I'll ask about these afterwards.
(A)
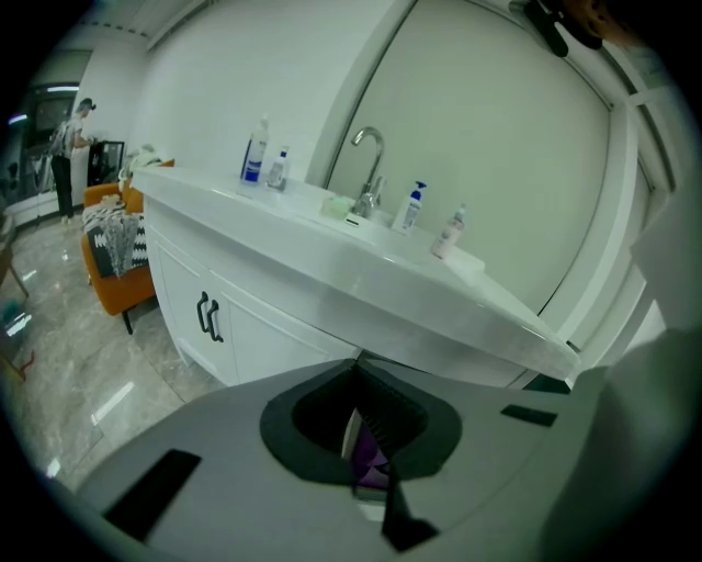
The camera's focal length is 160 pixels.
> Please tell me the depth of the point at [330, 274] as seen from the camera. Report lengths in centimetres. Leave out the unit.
14.7
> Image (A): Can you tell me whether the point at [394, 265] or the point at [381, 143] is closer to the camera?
point at [394, 265]
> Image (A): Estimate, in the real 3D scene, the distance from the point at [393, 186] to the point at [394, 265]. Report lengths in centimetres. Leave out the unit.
70.8
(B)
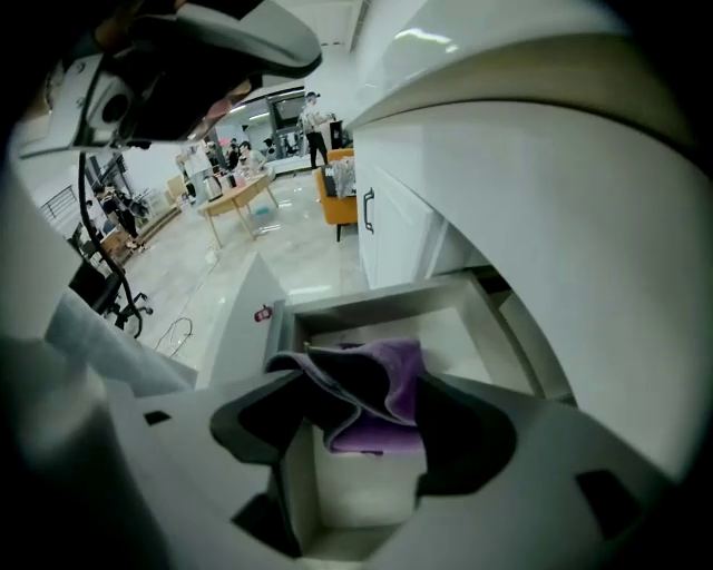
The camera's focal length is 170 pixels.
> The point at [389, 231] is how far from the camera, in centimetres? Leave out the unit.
30.3
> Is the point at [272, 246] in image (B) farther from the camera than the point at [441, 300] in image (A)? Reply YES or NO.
YES
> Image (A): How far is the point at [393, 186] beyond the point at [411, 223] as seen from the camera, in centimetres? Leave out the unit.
19.8
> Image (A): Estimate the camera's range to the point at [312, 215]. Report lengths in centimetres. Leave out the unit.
48.7
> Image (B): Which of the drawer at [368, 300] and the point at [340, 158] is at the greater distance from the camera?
point at [340, 158]
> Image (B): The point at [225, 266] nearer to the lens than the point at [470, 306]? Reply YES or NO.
NO
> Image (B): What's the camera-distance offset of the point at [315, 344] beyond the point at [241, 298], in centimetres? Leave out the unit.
9.5
